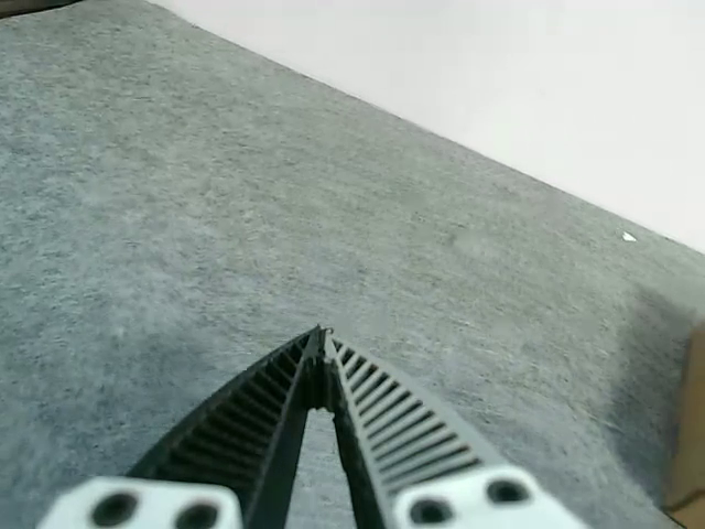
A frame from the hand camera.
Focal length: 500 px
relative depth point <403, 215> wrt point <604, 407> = 8 cm
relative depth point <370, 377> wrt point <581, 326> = -20 cm
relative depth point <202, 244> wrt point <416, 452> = 19 cm
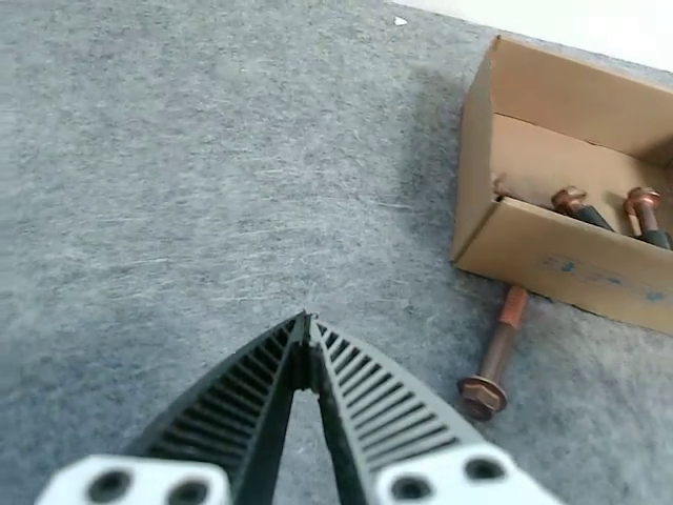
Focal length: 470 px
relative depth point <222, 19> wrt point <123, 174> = 10 cm
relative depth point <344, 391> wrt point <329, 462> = -7 cm
